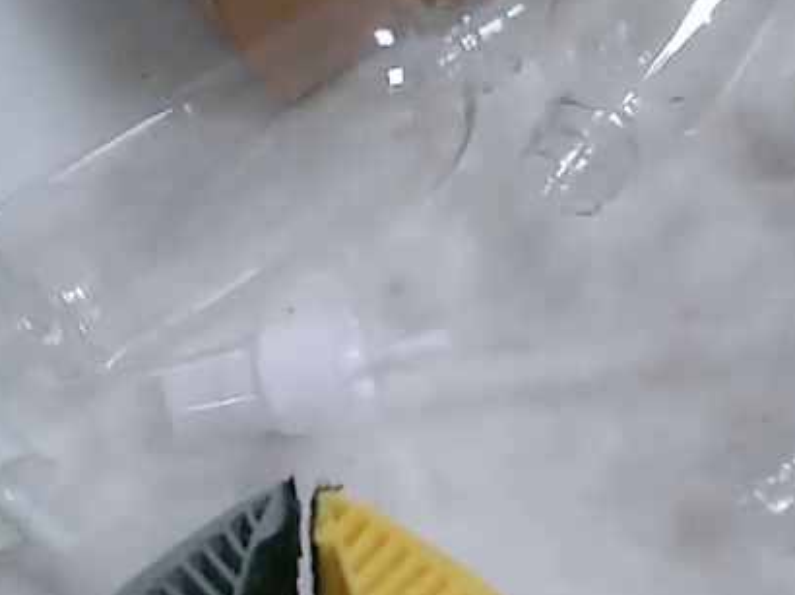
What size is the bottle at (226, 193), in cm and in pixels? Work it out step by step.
Physical size ≈ 14.7 cm
Opposite edges: (6, 327), (527, 11)
Size in pixels = √((527 − 6)² + (327 − 11)²) = 609 px
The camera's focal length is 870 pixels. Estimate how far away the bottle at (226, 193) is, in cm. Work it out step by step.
Distance from the camera = focal length × physical size ÷ size in pixels = 870 × 14.7 ÷ 609 = 21.0 cm
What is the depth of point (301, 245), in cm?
20.5
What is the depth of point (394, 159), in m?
0.207
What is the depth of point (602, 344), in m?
0.177
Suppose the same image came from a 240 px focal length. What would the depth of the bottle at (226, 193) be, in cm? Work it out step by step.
Distance from the camera = focal length × physical size ÷ size in pixels = 240 × 14.7 ÷ 609 = 5.8 cm
